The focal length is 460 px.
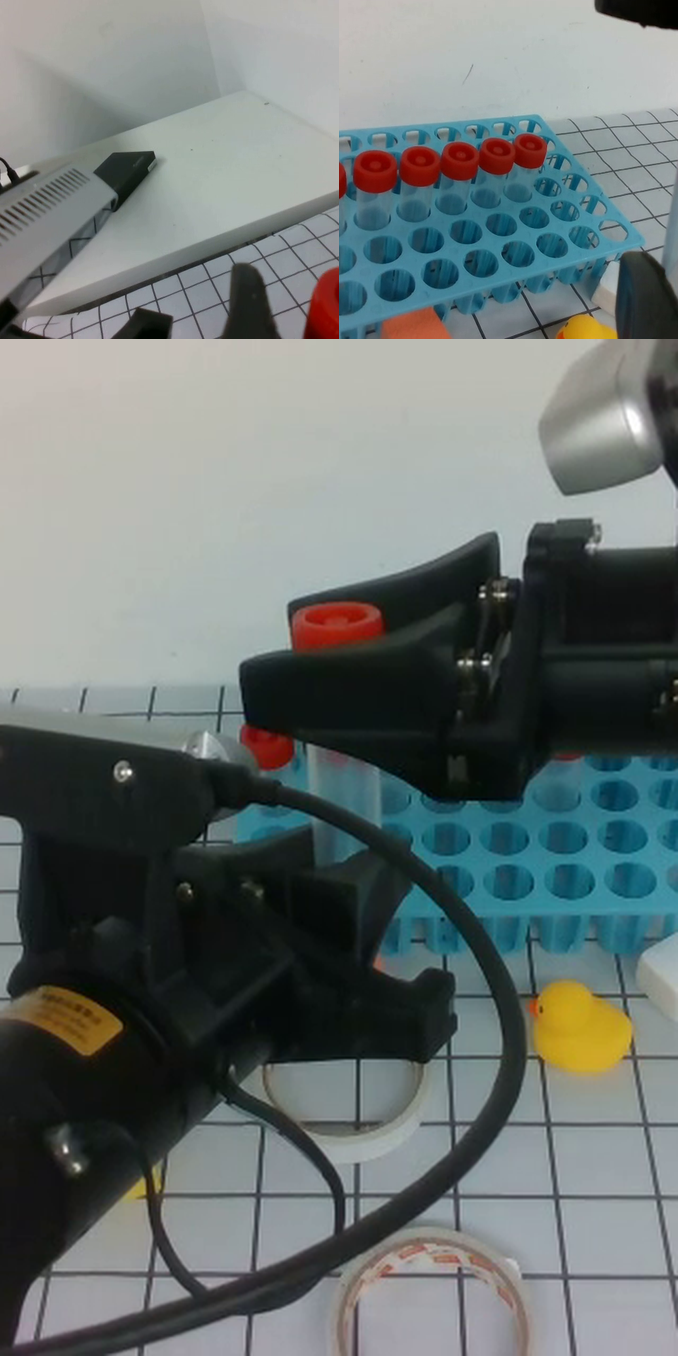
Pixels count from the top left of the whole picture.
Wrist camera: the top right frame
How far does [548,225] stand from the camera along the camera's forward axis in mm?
409

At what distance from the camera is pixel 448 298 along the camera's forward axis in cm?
32.6

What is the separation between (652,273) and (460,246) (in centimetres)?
27.9

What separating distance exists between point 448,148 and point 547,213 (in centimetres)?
11.4

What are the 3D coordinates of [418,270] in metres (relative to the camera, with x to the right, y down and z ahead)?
(-0.064, 0.073, 0.339)

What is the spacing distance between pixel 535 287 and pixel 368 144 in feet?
0.68

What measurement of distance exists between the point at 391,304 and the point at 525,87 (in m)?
0.35

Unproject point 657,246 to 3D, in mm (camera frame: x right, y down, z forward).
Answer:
(161, 84, 502)

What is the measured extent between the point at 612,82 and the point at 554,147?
0.18 m

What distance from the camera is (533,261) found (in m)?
0.37

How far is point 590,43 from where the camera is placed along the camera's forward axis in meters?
0.60

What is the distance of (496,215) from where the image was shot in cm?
40.6

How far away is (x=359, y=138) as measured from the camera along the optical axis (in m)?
0.45

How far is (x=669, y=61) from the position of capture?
2.275 feet

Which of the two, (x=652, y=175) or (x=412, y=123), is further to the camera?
(x=652, y=175)

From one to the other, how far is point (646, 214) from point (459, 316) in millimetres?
270

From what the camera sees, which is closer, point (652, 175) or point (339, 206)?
point (339, 206)

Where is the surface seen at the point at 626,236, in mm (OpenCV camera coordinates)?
(109, 62, 427)

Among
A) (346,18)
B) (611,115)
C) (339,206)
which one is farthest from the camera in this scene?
(611,115)

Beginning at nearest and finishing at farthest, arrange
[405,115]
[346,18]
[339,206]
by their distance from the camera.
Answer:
[339,206], [346,18], [405,115]

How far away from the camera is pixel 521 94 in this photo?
0.60m

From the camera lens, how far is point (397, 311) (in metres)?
0.31

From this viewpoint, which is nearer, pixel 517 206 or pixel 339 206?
pixel 339 206
